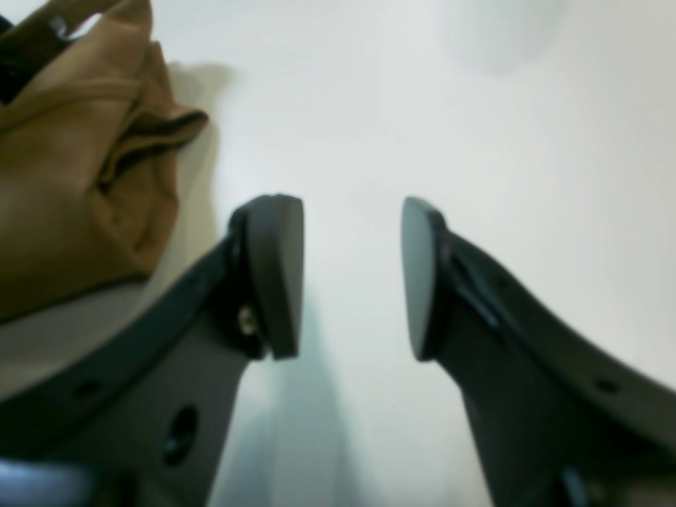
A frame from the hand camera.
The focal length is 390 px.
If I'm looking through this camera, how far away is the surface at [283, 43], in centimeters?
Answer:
Looks like 27.4 centimeters.
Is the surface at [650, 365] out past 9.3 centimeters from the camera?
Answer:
Yep
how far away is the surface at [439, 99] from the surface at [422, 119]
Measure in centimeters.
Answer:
About 1.8 centimeters, straight-line.
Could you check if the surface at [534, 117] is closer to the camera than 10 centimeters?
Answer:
Nope
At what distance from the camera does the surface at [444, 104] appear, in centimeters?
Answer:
Roughly 22.6 centimeters.
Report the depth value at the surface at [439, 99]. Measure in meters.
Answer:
Close to 0.228 meters.
